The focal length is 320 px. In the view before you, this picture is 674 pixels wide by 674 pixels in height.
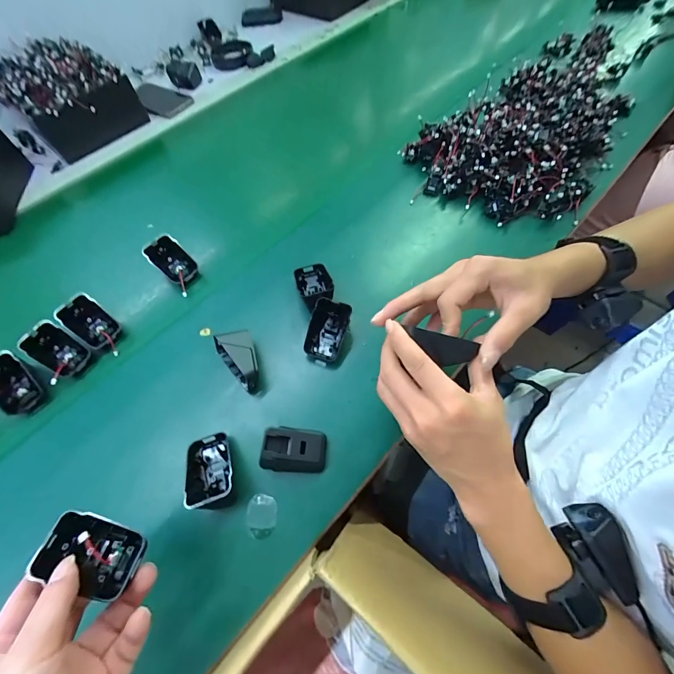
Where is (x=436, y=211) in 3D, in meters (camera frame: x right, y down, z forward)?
(0.149, -0.189, 0.485)

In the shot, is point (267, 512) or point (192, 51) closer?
point (267, 512)

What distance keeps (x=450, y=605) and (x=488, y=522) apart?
0.380 feet

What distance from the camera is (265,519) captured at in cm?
31.8

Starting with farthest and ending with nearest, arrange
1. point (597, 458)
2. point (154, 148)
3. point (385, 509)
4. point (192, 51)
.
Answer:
point (192, 51)
point (154, 148)
point (385, 509)
point (597, 458)

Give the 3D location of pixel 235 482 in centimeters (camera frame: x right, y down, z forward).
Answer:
(-10.5, 14.9, 33.1)

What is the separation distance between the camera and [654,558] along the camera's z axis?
0.754ft

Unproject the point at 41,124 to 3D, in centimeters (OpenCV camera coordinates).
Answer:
(-51.1, -36.7, 52.6)

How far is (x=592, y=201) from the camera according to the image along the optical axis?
494mm

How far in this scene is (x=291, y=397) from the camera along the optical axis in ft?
1.238

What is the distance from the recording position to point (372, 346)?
0.400 meters

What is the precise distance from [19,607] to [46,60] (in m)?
0.856

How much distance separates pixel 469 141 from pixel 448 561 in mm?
595

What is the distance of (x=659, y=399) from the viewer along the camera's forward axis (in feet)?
0.880

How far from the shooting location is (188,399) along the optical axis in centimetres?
37.0

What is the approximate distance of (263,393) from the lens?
37.9cm

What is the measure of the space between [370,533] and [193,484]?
0.624 feet

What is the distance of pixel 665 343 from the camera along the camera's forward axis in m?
0.298

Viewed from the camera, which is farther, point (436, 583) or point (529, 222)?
point (529, 222)

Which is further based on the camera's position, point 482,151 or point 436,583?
point 482,151

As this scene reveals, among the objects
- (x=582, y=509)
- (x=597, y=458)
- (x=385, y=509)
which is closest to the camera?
(x=582, y=509)

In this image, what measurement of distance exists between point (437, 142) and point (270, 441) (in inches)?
19.47

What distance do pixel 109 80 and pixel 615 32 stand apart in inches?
39.02
